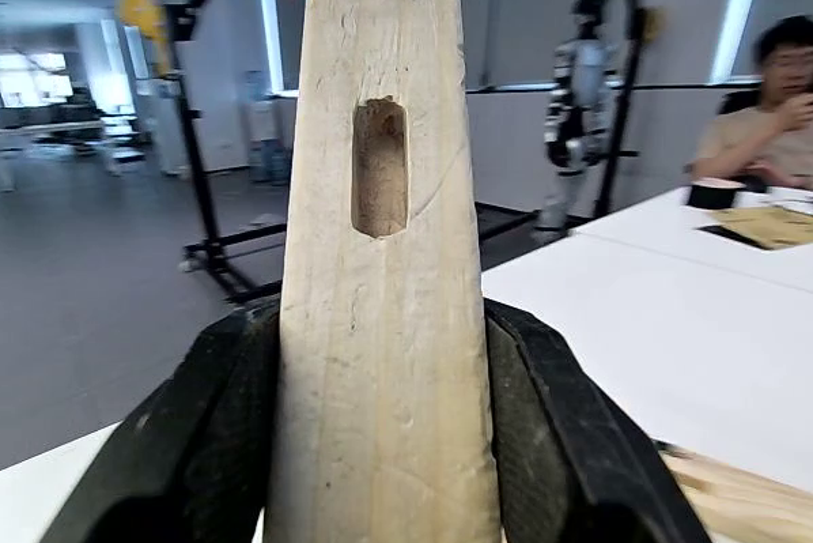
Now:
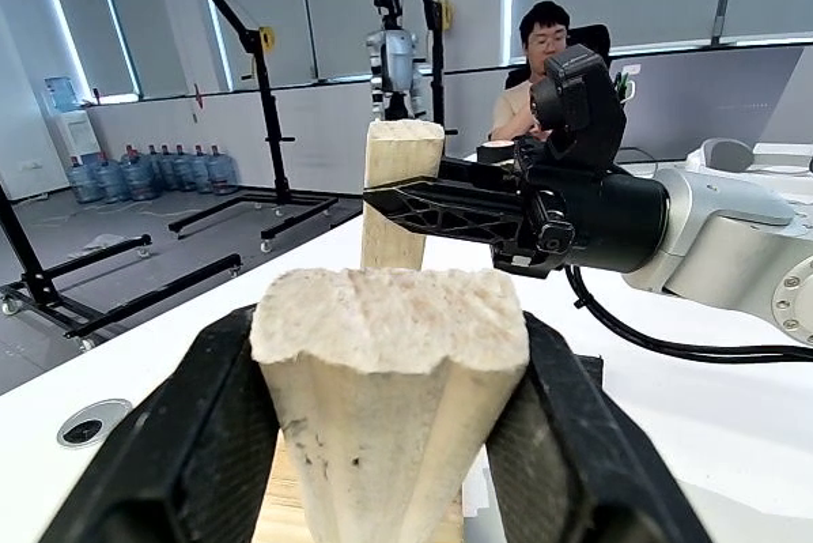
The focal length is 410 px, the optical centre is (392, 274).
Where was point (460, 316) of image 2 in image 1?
moved
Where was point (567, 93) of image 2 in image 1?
moved
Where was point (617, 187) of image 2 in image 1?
out of view
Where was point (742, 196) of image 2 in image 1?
out of view
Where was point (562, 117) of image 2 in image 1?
moved
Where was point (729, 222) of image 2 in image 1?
out of view
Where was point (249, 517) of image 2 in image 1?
on the gripper
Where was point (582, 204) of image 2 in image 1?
out of view
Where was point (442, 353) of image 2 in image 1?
moved
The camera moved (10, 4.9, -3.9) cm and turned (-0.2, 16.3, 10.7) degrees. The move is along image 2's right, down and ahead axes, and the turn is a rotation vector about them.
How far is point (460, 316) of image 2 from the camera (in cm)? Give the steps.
Same point in image 1: it moved, so can't triangulate
Depth by eye ≈ 6.8 cm
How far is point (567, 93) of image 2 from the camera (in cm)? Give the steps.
Same point in image 1: it moved, so can't triangulate
Depth by eye ≈ 16.4 cm
